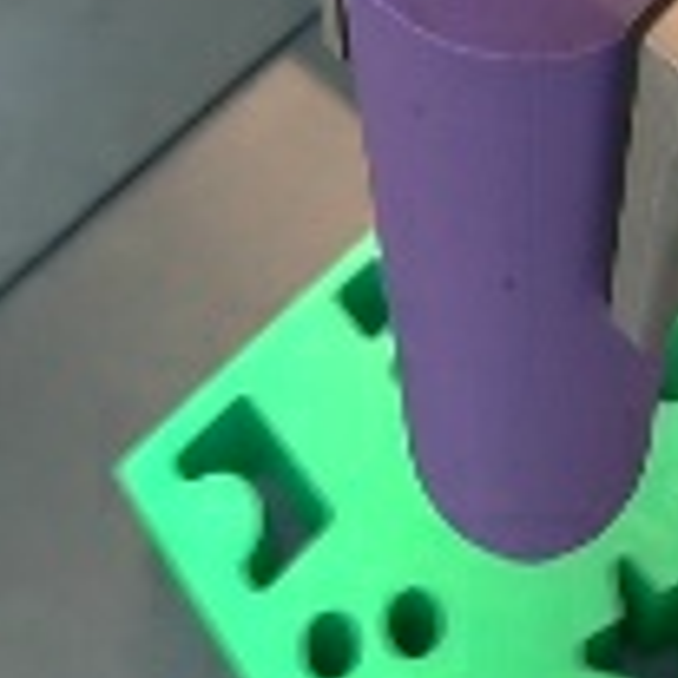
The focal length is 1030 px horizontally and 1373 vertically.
How far does the camera sit from the green board at (516, 602)? Use m. A rough figure will do. about 0.39 m
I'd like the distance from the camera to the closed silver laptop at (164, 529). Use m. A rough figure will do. No closed silver laptop in view, so I can't say.
